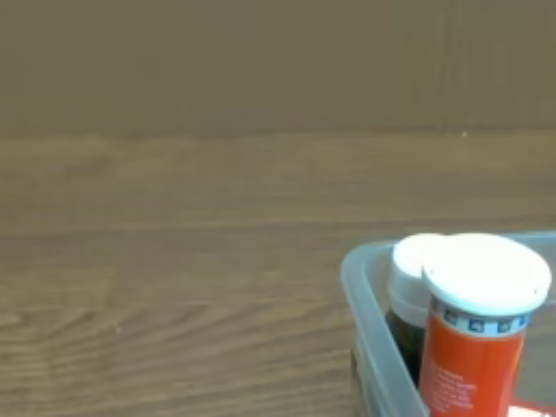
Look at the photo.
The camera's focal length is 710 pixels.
1. Quick one: is the white cap @ (487, 275) under 60 mm wide? Reply YES or NO.
YES
2. I'd like the distance from the camera to the white cap @ (487, 275). Answer in millimetres.
around 191 mm
